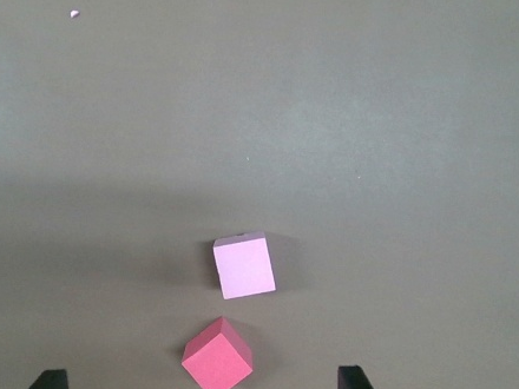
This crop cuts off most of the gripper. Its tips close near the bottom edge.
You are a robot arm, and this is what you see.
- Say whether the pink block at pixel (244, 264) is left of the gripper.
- Nope.
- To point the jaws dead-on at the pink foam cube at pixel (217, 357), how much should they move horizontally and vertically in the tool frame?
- 0.6 centimeters to the left, then 15.1 centimeters down.
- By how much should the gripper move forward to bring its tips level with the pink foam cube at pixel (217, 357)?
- Approximately 33.7 centimeters.
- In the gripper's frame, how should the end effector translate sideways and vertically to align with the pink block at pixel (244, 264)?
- 2.5 centimeters to the right, then 4.4 centimeters down.
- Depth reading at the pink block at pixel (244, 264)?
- Approximately 50.8 centimeters.
